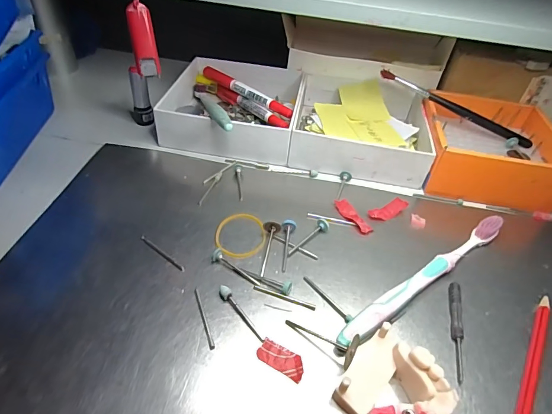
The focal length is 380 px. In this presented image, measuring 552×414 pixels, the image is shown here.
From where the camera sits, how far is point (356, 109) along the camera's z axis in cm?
41.5

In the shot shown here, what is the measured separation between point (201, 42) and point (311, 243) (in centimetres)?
44.2

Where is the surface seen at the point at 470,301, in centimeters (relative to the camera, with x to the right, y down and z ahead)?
(13.7, 6.7, 26.6)

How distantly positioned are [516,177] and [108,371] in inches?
13.68

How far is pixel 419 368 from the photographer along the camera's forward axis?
0.669 ft

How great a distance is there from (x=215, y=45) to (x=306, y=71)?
0.775 ft

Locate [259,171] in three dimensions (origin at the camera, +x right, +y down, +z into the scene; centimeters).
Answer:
(-1.6, -3.4, 36.0)

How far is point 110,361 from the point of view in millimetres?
216

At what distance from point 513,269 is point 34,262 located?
0.354m

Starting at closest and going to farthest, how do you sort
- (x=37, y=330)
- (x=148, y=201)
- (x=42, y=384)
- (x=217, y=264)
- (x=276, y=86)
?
1. (x=42, y=384)
2. (x=37, y=330)
3. (x=217, y=264)
4. (x=148, y=201)
5. (x=276, y=86)

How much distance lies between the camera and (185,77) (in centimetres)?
41.9

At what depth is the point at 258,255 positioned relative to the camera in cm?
28.2

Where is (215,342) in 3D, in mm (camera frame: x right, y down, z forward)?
(-36, 82, 228)

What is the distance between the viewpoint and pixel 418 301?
262 millimetres

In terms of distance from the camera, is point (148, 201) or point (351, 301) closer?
point (351, 301)

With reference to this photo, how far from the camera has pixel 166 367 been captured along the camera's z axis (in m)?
0.216

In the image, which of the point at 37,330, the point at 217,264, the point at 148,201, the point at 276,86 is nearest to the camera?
the point at 37,330

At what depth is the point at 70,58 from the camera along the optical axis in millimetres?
484

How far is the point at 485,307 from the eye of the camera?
0.264 meters

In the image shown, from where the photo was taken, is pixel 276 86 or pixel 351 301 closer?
pixel 351 301

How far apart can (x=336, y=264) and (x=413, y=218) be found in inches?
3.61

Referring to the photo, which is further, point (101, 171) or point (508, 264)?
point (101, 171)
